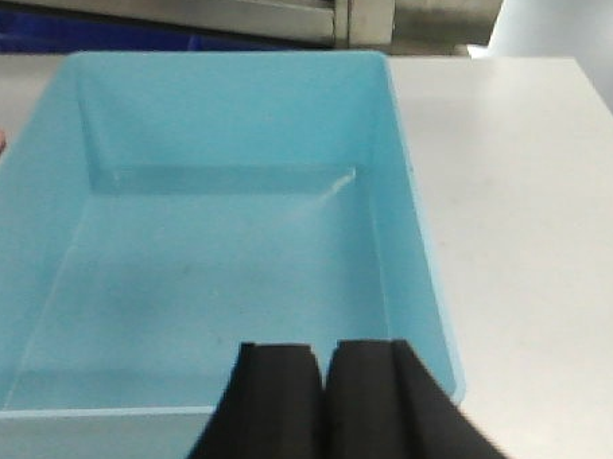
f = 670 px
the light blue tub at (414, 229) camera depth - 35.7 centimetres
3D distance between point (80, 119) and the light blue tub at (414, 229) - 29.0 centimetres
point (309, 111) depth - 52.8 centimetres
